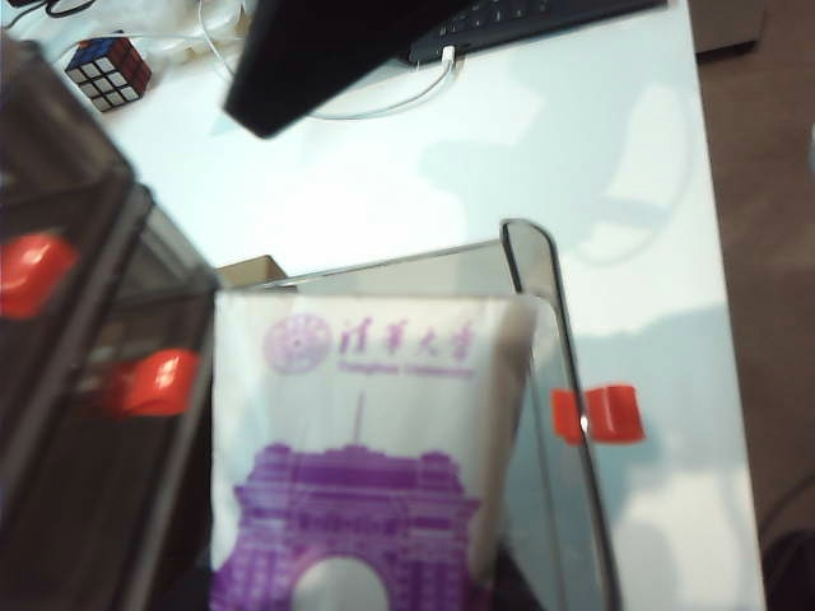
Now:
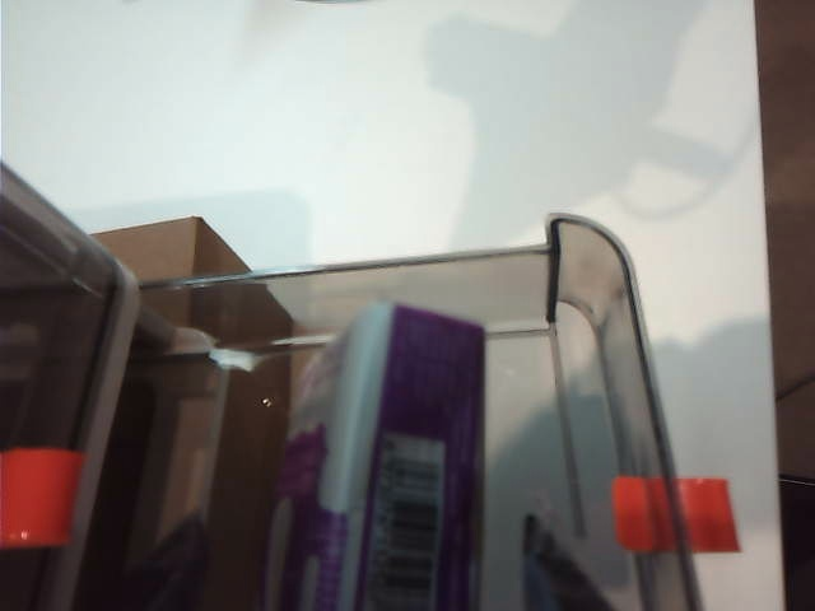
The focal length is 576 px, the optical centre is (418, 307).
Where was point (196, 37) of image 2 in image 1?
[268, 150]
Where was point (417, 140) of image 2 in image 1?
[438, 204]
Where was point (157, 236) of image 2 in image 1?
[243, 264]
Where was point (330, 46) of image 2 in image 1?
[370, 145]
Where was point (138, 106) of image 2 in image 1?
[224, 203]
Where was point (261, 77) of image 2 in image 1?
[318, 172]
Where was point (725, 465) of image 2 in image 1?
[699, 420]
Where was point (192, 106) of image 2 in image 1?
[266, 198]
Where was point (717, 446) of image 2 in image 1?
[691, 406]
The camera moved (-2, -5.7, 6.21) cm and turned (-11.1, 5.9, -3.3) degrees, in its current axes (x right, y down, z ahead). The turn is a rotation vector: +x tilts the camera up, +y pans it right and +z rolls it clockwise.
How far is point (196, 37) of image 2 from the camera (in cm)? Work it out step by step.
Same point in image 1: (268, 150)
Lens distortion: small
With the camera's turn undone = (268, 150) rotated by (11.1, -5.9, 3.3) degrees = (202, 2)
Parallax in y = 2 − 37 = -35 px
Pixels from centre = 2 − 307 = -305 px
Depth = (focal length × move down − pixels from centre × move ahead) ÷ parallax = (576 × (-5.7) − (-305) × 6.21) ÷ (-35) = (-3283.2 − (-1894.05)) ÷ (-35) = -1389.15 ÷ (-35) = 39.7 cm
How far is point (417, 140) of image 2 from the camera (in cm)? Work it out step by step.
Same point in image 1: (438, 204)
Lens distortion: small
With the camera's turn undone = (438, 204) rotated by (11.1, -5.9, 3.3) degrees = (388, 83)
Parallax in y = 83 − 140 = -57 px
Pixels from centre = 83 − 307 = -224 px
Depth = (focal length × move down − pixels from centre × move ahead) ÷ parallax = (576 × (-5.7) − (-224) × 6.21) ÷ (-57) = (-3283.2 − (-1391.04)) ÷ (-57) = -1892.16 ÷ (-57) = 33.2 cm
